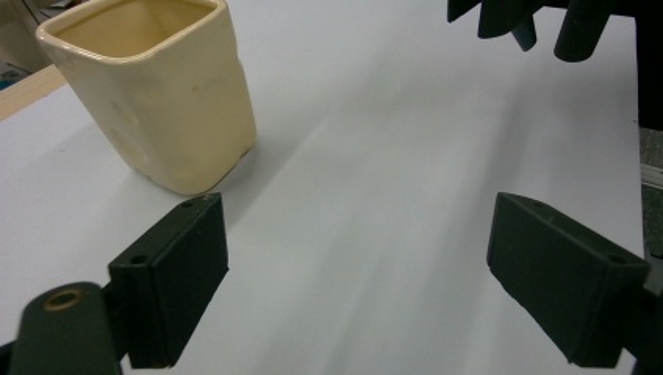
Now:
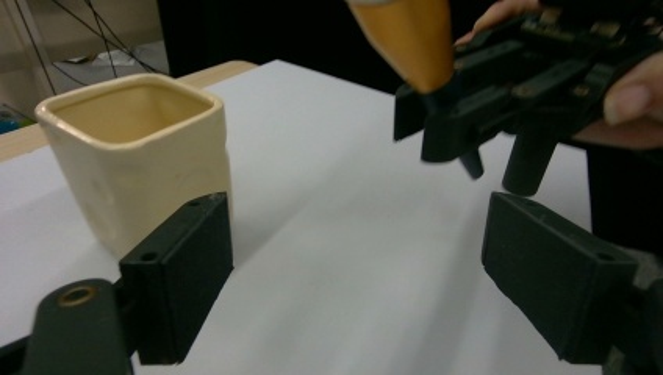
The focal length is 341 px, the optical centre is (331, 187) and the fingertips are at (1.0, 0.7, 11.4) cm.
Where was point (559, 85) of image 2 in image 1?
out of view
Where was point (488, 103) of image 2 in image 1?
out of view
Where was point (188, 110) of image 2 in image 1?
[191, 18]
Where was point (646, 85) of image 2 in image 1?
out of view
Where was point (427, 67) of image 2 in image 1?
out of view
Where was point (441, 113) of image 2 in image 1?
out of view
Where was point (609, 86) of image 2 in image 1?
out of view
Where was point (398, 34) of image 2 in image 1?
out of view
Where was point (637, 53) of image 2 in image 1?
out of view
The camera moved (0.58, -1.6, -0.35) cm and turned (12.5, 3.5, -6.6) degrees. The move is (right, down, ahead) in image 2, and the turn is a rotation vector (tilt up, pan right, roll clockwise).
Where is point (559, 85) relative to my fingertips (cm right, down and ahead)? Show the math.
Match in image 1: out of view, so can't triangulate
Depth by eye ≈ 14.3 cm
Right of the camera ≈ 9.7 cm
Down from the camera ≈ -4.4 cm
From the fingertips = (right, down, depth) − fingertips = (9.7, -4.4, 14.3) − (1.0, 0.7, 11.4) = (8.7, -5.1, 2.9) cm
Between the fingers? no
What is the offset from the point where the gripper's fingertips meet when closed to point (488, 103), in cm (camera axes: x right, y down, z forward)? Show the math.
Match in image 1: out of view, so can't triangulate
Depth by eye ≈ 13.4 cm
Right of the camera = (x − centre x) × depth ÷ focal length = (488 − 331) × 13.4 ÷ 341 = 6.2 cm
Down from the camera = (y − centre y) × depth ÷ focal length = (103 − 187) × 13.4 ÷ 341 = -3.3 cm
From the fingertips = (right, down, depth) − fingertips = (6.2, -3.3, 13.4) − (1.0, 0.7, 11.4) = (5.2, -4.0, 2.0) cm
Between the fingers? no
